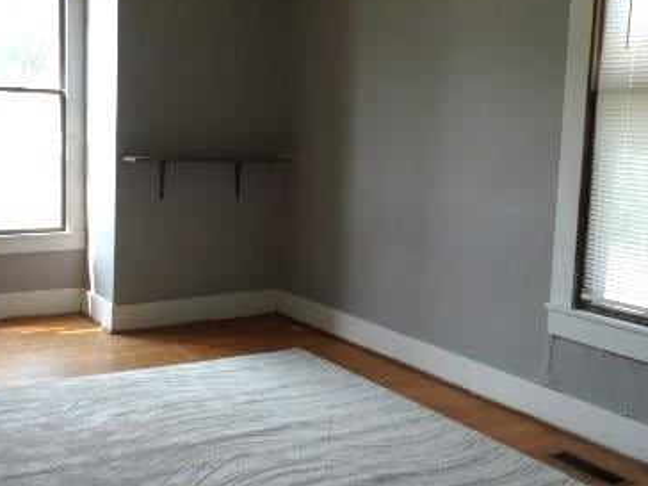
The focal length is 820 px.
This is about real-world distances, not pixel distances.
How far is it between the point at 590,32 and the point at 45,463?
2.70 metres

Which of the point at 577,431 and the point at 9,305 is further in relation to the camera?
the point at 9,305

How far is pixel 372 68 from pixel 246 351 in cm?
173

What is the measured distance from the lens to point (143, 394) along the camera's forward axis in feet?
12.2

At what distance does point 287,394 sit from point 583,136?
1.72m

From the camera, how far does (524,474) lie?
309 cm

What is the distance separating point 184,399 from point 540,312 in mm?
1623

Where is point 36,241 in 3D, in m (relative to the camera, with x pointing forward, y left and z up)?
(5.10, 1.82, 0.01)

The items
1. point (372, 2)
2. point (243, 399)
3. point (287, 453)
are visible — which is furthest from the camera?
point (372, 2)

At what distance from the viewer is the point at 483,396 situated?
3.99 metres

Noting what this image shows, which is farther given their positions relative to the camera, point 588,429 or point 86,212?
point 86,212

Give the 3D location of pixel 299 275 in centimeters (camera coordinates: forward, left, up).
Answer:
(532, 16, -20)

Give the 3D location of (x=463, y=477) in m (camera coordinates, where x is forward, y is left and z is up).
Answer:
(3.03, -0.49, -0.84)

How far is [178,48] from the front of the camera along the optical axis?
4.88 meters

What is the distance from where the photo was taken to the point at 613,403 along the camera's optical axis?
11.3 feet

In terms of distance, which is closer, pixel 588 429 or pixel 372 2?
pixel 588 429

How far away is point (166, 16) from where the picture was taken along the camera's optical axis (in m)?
4.80

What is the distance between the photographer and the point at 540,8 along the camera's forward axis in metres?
3.60

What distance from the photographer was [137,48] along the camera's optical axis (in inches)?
186

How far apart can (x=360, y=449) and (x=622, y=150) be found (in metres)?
1.57

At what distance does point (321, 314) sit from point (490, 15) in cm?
213

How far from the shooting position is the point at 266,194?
538 cm

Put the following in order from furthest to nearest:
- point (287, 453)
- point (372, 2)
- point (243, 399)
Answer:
point (372, 2)
point (243, 399)
point (287, 453)
